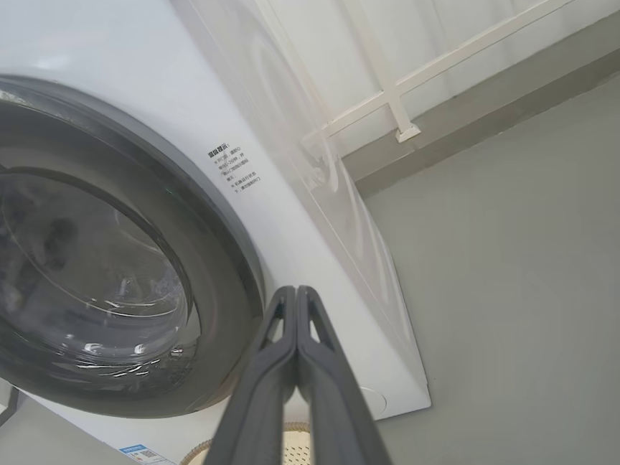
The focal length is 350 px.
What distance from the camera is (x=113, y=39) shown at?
10.19 inches

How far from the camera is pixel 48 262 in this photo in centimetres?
44.8

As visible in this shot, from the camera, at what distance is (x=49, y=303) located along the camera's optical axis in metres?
0.473

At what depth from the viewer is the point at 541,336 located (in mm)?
527

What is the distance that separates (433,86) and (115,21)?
1051mm

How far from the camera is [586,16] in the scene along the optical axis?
102.1 cm

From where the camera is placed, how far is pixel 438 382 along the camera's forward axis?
1.814ft

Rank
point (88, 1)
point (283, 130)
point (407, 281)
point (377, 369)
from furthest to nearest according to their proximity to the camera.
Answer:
point (407, 281) > point (377, 369) > point (283, 130) > point (88, 1)

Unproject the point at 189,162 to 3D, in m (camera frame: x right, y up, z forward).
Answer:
(-0.107, 0.062, 0.307)

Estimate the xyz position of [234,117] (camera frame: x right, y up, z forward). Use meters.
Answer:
(-0.063, 0.096, 0.291)

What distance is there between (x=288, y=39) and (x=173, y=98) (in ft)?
2.708

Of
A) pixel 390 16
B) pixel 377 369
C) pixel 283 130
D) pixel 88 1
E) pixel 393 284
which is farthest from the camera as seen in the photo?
pixel 390 16

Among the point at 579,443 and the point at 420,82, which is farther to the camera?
the point at 420,82

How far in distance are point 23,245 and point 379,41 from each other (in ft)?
3.209

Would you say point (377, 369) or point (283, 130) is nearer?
point (283, 130)

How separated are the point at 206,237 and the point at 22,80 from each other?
7.76 inches

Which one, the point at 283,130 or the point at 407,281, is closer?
the point at 283,130

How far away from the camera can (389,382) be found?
1.549ft

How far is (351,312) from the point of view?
40.5 centimetres

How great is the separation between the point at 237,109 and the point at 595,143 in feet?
2.817

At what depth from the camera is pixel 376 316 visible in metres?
0.420

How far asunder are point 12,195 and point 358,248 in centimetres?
42.6

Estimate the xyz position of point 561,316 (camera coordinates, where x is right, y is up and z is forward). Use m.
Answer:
(0.375, -0.126, 0.537)
